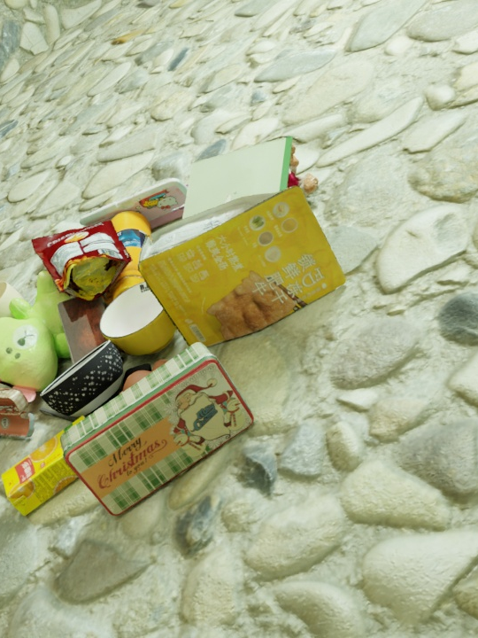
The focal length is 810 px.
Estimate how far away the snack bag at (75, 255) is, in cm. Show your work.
Edge pixels: (49, 274), (119, 238)
Real span across the line of sight ~ 12.3 cm
Span in the image = sqrt((119 - 49)**2 + (274 - 238)**2) = 79 px
Depth = focal length * real span / span in the image = 810 * 12.3 / 79 = 126.1 cm
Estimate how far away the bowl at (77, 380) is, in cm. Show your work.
Edge pixels: (41, 411), (121, 351)
Real span across the line of sight ~ 13.5 cm
Span in the image = sqrt((121 - 41)**2 + (411 - 351)**2) = 100 px
Depth = focal length * real span / span in the image = 810 * 13.5 / 100 = 109.3 cm
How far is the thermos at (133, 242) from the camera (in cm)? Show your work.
Edge pixels: (118, 213), (109, 303)
Real span across the line of sight ~ 14.7 cm
Span in the image = sqrt((118 - 109)**2 + (303 - 213)**2) = 90 px
Depth = focal length * real span / span in the image = 810 * 14.7 / 90 = 132.3 cm
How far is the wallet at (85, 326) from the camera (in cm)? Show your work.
Edge pixels: (68, 299), (83, 358)
Real span across the line of sight ~ 8.9 cm
Span in the image = sqrt((83 - 68)**2 + (358 - 299)**2) = 61 px
Depth = focal length * real span / span in the image = 810 * 8.9 / 61 = 118.2 cm
